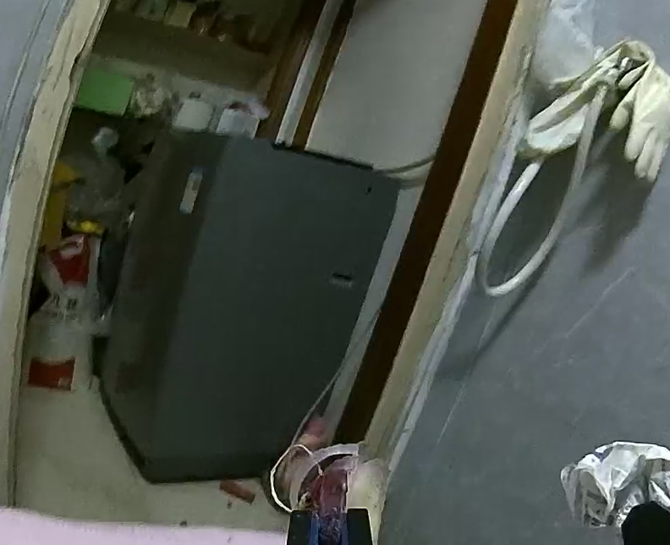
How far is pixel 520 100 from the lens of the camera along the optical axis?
89.6cm

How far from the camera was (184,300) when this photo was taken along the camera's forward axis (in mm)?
1065

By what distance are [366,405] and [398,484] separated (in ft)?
0.62

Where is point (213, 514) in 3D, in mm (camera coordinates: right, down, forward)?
(-295, 571, 1120)

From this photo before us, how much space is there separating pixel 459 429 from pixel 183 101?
1.48 meters

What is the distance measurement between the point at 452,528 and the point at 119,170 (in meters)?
1.36

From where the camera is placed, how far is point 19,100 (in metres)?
0.51

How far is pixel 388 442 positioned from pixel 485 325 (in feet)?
0.99

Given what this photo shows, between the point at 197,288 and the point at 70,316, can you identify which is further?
the point at 70,316

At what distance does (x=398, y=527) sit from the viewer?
3.436 ft

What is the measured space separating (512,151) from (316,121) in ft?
3.56

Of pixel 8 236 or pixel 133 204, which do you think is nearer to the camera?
pixel 8 236

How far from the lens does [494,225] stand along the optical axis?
0.79m

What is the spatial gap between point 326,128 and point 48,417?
4.238ft

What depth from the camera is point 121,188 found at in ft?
4.99

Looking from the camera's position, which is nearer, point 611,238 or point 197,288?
point 611,238

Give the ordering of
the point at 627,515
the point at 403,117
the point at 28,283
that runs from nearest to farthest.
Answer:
the point at 627,515 → the point at 28,283 → the point at 403,117

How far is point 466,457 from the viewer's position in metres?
0.96

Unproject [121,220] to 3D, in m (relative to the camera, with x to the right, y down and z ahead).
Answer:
(-0.654, -0.185, 1.520)

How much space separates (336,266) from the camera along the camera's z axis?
1.27 metres

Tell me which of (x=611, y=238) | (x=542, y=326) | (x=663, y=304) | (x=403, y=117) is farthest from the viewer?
(x=403, y=117)

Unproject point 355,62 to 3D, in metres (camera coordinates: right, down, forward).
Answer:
(0.073, -0.740, 1.709)

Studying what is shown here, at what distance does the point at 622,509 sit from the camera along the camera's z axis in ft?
0.43
